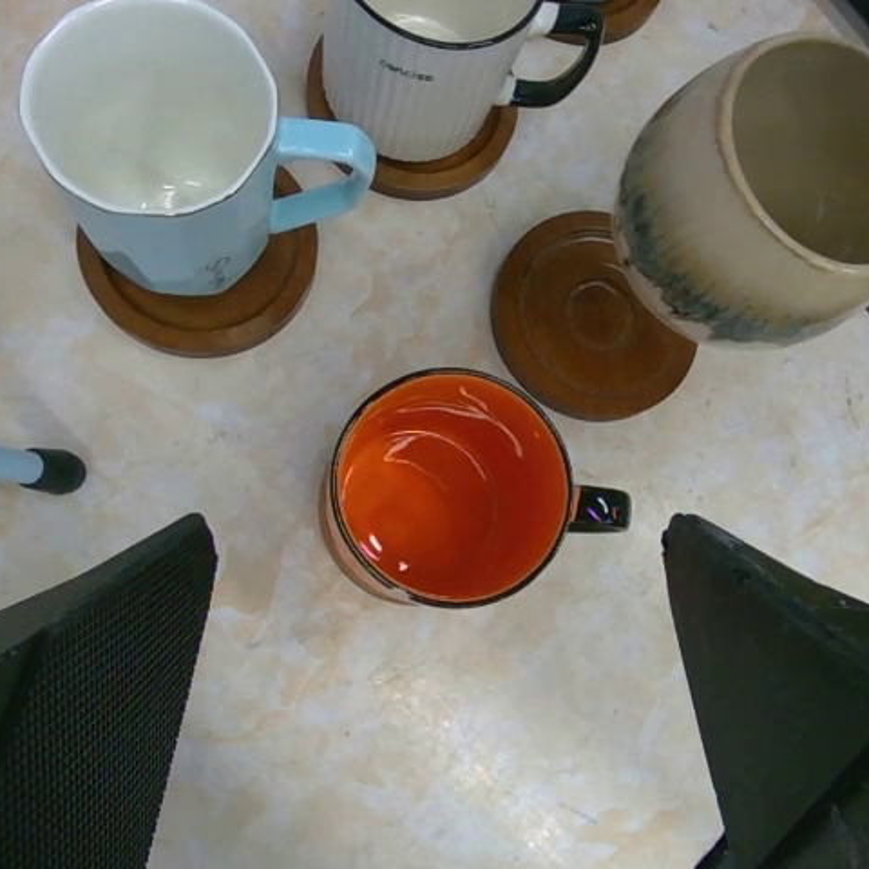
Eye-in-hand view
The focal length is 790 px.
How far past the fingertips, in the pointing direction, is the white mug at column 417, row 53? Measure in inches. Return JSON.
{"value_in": 9.0}

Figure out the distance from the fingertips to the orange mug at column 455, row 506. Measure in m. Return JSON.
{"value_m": 0.213}

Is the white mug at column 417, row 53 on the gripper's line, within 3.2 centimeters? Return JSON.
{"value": true}

